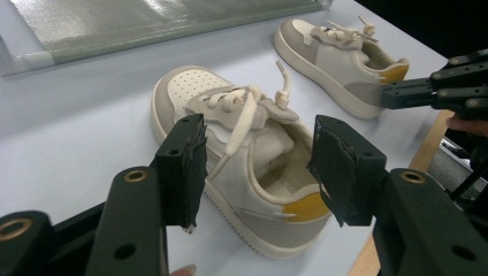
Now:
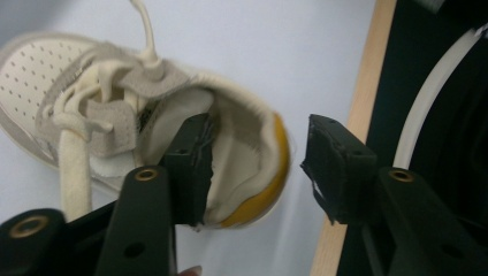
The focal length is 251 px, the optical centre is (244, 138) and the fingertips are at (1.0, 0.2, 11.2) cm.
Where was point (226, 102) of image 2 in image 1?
[298, 155]
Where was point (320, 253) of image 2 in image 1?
out of view
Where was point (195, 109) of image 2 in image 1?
[280, 146]
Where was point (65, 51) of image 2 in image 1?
[218, 81]
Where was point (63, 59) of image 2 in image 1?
[217, 83]
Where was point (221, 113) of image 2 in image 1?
[288, 164]
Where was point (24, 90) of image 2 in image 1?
[187, 87]
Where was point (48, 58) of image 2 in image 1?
[208, 80]
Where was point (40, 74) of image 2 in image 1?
[200, 84]
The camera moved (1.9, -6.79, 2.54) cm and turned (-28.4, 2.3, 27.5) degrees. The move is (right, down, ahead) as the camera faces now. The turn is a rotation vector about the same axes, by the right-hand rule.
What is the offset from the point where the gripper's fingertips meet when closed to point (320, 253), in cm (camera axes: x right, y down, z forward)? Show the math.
In image 1: out of view, so can't triangulate
Estimated depth ≈ 16.4 cm
Right of the camera = (x − centre x) × depth / focal length = (320 − 244) × 16.4 / 251 = 5.0 cm
Down from the camera = (y − centre y) × depth / focal length = (253 − 138) × 16.4 / 251 = 7.5 cm
Offset = (right, down, depth) − fingertips = (5.0, 7.5, 16.4) − (1.0, 0.2, 11.2) = (4.0, 7.3, 5.2) cm
Between the fingers? no
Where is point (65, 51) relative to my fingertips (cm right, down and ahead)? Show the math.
In image 1: (218, 81)
Lens distortion: small
Without the rotation = (218, 81) rotated by (28.4, -2.3, -27.5) degrees = (135, -47)
Disparity in y = -47 − 51 = -98 px
Pixels from centre = -47 − 138 = -185 px
Depth = (focal length × move down − pixels from centre × move ahead) / disparity = (251 × (-6.79) − (-185) × 2.54) / (-98) = (-1704.29 − (-469.9)) / (-98) = -1234.39 / (-98) = 12.6 cm
Right of the camera = (x − centre x) × depth / focal length = (65 − 244) × 12.6 / 251 = -9.0 cm
Down from the camera = (y − centre y) × depth / focal length = (51 − 138) × 12.6 / 251 = -4.4 cm
Offset = (right, down, depth) − fingertips = (-9.0, -4.4, 12.6) − (1.0, 0.2, 11.2) = (-10.0, -4.6, 1.4) cm
Between the fingers? no
